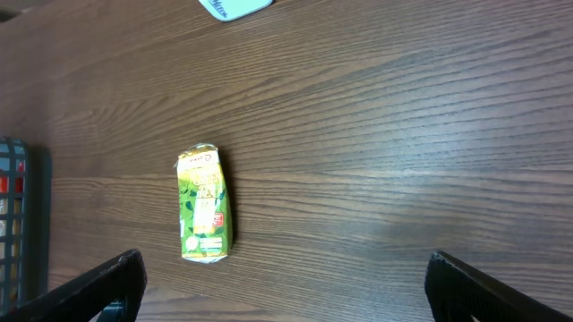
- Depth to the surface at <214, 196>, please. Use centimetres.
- From the viewpoint of this photo, the surface at <214, 196> is 34.5cm away.
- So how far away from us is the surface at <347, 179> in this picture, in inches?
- The z-distance from the camera to the surface at <347, 179> is 12.4in.
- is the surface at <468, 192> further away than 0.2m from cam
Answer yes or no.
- yes
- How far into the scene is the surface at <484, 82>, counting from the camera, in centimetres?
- From the lens, the surface at <484, 82> is about 26.7cm away.
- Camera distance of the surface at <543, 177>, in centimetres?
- Looking through the camera, the surface at <543, 177> is about 24.4cm away.
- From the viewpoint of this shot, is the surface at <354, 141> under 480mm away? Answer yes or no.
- yes
